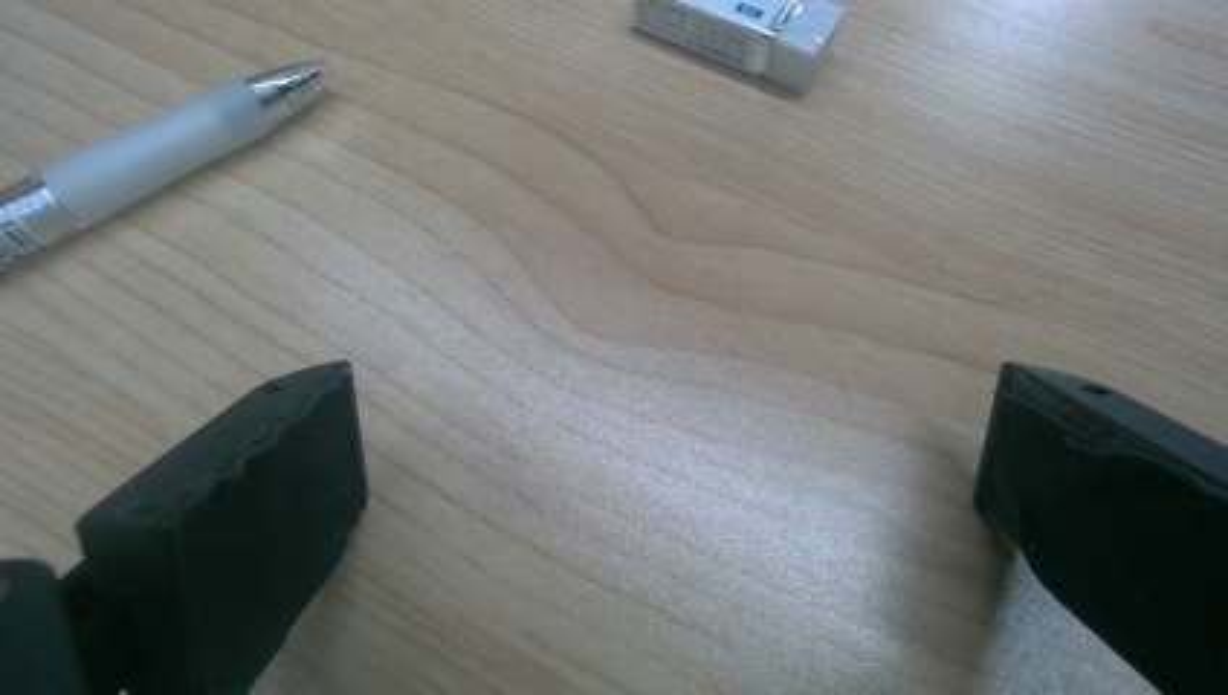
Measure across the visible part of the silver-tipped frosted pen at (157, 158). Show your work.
Real size: about 1.2 cm
Edges: (142, 126), (170, 183)
Apparent size = sqrt((170 - 142)^2 + (183 - 126)^2) = 64 px
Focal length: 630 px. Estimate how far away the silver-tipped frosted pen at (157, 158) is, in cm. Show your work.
Depth = focal length * real size / apparent size = 630 * 1.2 / 64 = 11.8 cm
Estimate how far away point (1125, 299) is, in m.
0.113
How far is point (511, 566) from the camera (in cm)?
9.3
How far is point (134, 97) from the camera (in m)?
0.136
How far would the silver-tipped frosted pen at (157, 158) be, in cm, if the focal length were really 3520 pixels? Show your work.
Depth = focal length * real size / apparent size = 3520 * 1.2 / 64 = 66.0 cm
